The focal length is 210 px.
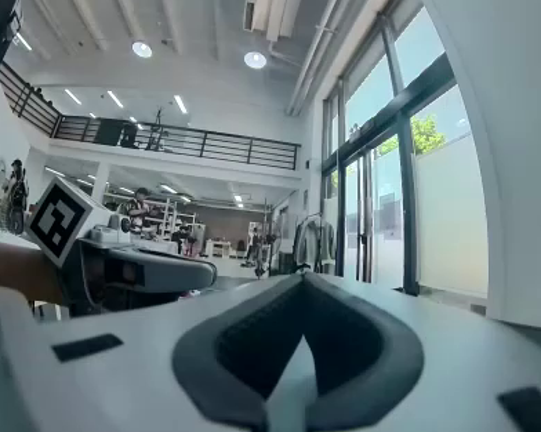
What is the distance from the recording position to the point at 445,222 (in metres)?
1.378

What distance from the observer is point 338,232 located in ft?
10.833

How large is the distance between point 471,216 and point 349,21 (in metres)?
3.455

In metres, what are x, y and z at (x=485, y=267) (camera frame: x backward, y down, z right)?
(-0.998, 0.441, 1.432)

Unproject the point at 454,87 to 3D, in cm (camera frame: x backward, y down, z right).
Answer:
(-113.3, -105.3, 158.2)

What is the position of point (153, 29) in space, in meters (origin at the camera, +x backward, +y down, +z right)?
(-3.341, -4.019, -2.899)

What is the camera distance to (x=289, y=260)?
13.895ft

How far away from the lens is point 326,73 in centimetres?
347.9

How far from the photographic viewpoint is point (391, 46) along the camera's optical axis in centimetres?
188.9

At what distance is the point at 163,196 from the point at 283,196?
122.61 inches

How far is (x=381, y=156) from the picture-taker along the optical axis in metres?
2.318

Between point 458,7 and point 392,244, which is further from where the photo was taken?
point 392,244

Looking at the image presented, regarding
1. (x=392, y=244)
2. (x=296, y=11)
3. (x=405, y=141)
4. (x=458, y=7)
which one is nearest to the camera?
(x=458, y=7)

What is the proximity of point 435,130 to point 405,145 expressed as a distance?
0.388 meters

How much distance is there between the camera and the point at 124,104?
4.407 metres

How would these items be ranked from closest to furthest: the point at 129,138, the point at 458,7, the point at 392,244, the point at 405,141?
1. the point at 458,7
2. the point at 405,141
3. the point at 392,244
4. the point at 129,138

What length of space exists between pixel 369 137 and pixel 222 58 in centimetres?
418.4

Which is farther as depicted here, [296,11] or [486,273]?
[296,11]

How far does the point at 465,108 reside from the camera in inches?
32.91

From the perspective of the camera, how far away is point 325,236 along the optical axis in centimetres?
338.8

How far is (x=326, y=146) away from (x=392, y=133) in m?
2.295

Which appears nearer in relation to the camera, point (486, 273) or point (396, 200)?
point (486, 273)

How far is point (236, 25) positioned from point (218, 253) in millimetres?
5193
